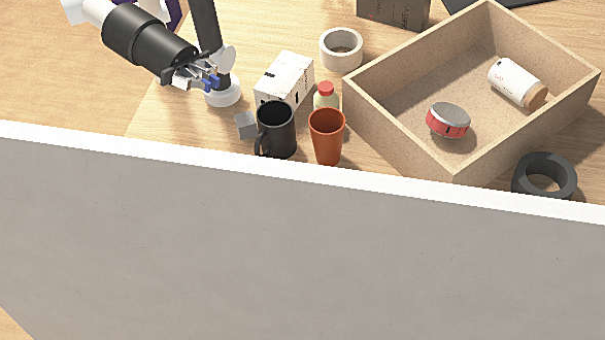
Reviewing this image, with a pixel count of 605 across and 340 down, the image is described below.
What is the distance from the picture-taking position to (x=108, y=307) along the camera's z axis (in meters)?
0.902

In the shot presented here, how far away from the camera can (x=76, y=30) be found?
2675 mm

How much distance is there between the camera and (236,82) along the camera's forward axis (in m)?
1.312

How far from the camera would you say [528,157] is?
1132mm

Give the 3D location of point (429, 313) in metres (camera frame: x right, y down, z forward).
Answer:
(0.145, 0.164, 0.703)

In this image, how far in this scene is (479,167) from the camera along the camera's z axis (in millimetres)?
1080

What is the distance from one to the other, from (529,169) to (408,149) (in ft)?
0.793

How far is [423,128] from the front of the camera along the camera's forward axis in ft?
4.098

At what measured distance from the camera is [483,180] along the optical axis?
1.136 meters

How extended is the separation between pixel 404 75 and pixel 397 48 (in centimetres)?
8.6

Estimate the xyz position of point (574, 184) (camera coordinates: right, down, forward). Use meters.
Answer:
(0.489, 0.027, 1.088)

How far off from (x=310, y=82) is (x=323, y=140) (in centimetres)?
23.7

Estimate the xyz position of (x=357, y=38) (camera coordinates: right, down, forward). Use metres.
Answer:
(0.121, -0.289, 1.364)

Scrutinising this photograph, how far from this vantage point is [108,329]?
0.975 meters

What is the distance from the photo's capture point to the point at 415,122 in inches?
49.62
